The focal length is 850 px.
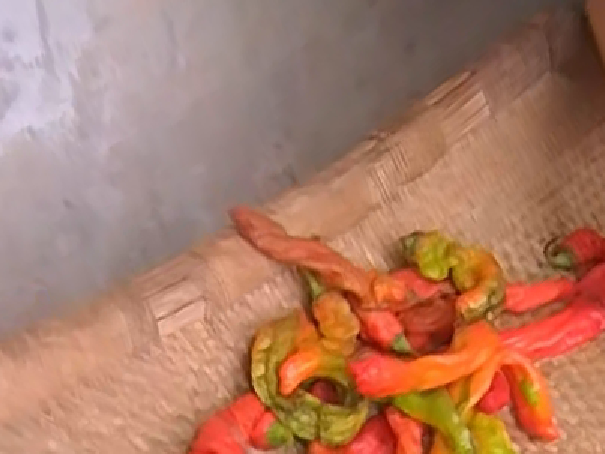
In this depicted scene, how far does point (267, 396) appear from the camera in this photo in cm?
46.7

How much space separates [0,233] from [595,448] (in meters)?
0.650

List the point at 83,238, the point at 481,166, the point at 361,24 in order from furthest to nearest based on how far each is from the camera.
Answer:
1. the point at 361,24
2. the point at 83,238
3. the point at 481,166

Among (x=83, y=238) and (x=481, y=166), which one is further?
(x=83, y=238)

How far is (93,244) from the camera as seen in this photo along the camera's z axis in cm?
101.8

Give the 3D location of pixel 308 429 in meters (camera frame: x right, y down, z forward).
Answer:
(0.003, 0.109, 0.461)

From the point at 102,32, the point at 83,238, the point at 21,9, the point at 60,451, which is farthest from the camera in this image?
the point at 83,238

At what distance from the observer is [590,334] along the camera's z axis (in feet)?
1.819

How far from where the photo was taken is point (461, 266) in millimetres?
551

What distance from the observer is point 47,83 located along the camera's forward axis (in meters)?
0.845

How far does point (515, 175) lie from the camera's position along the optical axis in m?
0.651

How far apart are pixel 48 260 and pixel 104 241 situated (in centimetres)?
7.2

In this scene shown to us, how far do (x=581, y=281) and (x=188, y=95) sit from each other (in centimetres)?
52.1

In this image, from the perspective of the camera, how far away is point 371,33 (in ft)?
4.082

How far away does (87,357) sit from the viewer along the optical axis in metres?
0.452

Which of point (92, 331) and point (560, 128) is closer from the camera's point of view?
point (92, 331)

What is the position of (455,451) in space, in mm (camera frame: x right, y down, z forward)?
(83, 122, 462)

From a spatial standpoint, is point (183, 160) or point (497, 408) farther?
point (183, 160)

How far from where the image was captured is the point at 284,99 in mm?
1138

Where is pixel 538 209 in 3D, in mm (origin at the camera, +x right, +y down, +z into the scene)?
(181, -13, 651)

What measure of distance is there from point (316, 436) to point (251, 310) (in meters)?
0.092

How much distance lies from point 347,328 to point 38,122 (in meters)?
0.493

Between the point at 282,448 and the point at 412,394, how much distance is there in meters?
0.079
